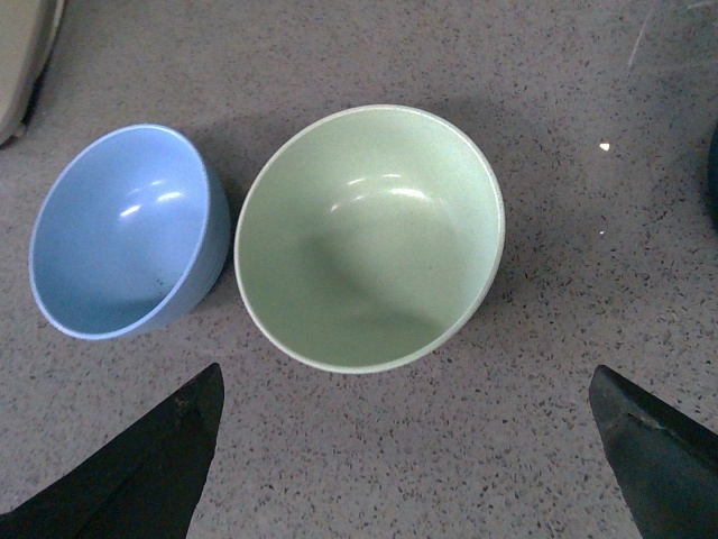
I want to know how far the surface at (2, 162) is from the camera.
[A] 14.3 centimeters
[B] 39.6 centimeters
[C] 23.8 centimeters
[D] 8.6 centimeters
[B] 39.6 centimeters
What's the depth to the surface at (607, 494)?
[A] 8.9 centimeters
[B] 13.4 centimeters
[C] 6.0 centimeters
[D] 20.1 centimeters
[D] 20.1 centimeters
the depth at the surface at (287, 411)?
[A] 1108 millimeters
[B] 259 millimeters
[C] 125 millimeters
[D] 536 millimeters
[B] 259 millimeters
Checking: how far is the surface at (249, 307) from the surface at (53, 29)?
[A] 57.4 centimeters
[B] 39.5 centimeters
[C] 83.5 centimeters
[B] 39.5 centimeters
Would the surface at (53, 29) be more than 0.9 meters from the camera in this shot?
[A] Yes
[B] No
[B] No
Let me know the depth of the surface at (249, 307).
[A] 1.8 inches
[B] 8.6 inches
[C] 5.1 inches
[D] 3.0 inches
[B] 8.6 inches
